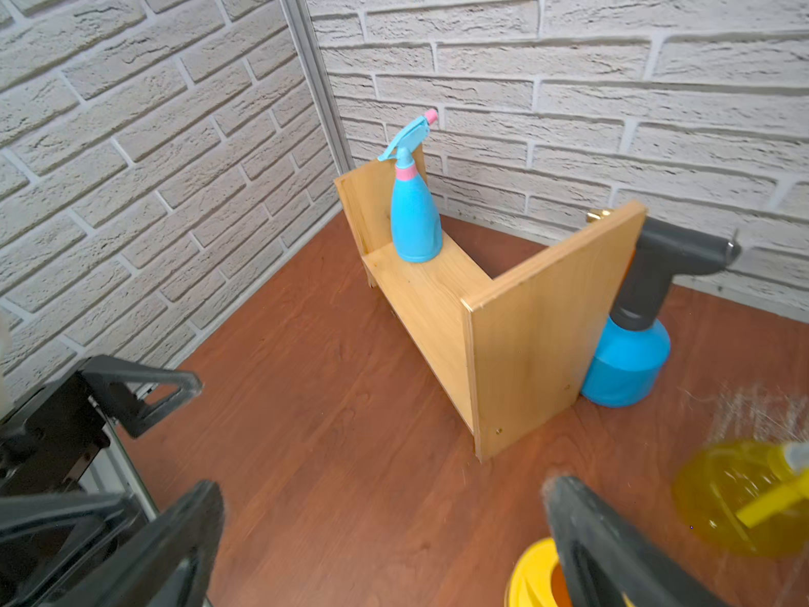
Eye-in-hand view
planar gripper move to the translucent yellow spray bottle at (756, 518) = Right by 27.6 centimetres / down by 16.4 centimetres
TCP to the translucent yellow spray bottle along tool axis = 10.5 centimetres
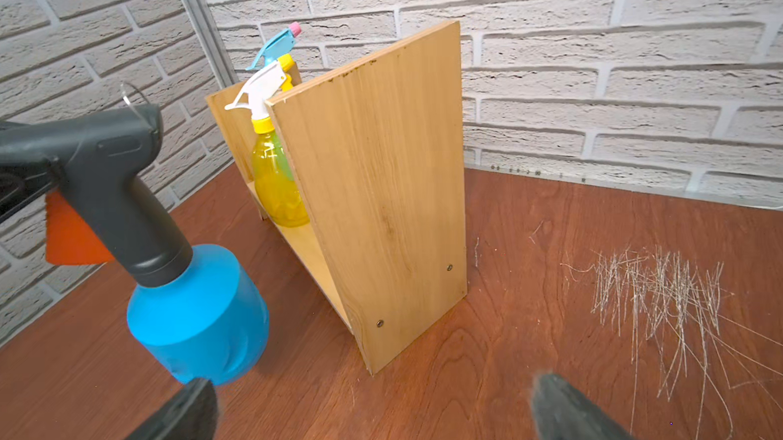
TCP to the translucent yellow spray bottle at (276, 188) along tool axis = 33.7 centimetres
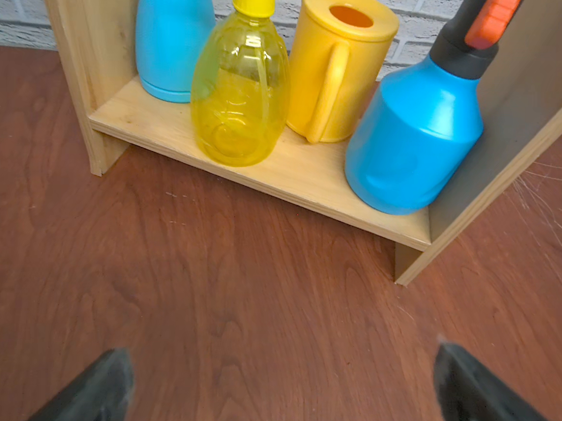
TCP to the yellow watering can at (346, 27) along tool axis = 23.5 centimetres
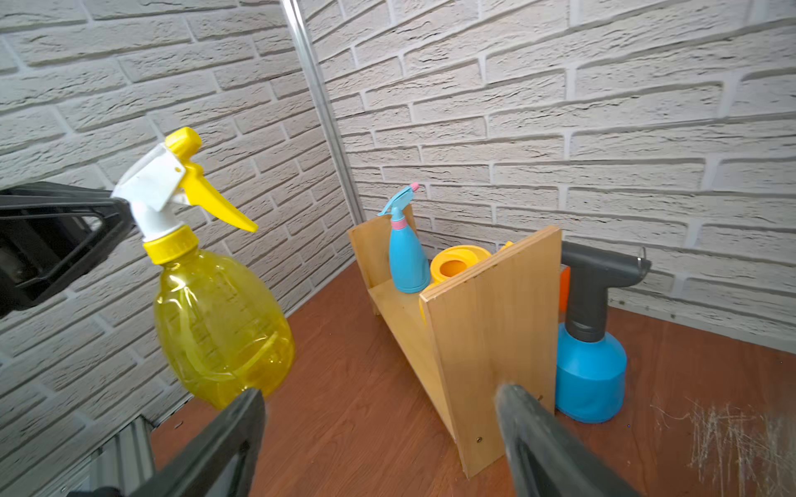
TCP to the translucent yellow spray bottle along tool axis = 9.0 centimetres
